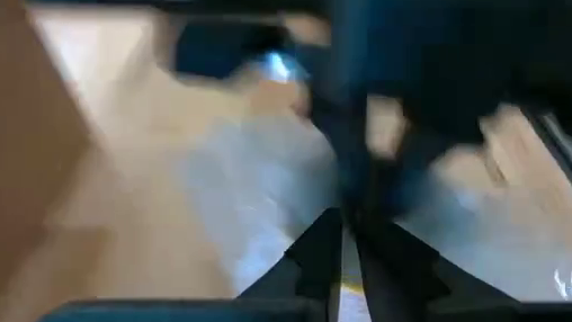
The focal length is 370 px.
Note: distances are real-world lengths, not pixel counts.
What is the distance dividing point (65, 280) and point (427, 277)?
26.7 cm

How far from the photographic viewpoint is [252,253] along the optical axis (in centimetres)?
27.2

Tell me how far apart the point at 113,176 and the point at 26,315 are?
12.0 cm

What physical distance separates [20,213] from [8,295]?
0.167 ft

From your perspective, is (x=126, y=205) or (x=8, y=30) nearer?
(x=8, y=30)

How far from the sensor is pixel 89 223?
29.0 cm

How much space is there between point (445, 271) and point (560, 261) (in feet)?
0.964

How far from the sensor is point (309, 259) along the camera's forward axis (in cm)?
7.1

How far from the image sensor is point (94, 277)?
10.24 inches

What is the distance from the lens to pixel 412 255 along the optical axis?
7.2 cm

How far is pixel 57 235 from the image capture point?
0.279 meters

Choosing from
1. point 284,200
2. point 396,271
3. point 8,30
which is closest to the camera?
point 396,271

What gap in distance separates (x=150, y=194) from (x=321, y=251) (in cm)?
26.7

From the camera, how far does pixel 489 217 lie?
30.8cm

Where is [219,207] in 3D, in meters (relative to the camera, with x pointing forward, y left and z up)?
(0.300, 0.053, -0.038)

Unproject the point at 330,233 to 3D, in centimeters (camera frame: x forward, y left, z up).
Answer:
(8.4, -1.0, -1.7)

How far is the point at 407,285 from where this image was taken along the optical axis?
6.3cm

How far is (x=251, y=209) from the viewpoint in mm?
298

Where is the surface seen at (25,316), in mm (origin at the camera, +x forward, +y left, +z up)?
(241, 162, -98)

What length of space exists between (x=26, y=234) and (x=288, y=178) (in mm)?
191

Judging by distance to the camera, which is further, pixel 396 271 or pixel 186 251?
pixel 186 251

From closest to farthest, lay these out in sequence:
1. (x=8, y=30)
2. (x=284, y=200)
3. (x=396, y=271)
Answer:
(x=396, y=271) → (x=8, y=30) → (x=284, y=200)
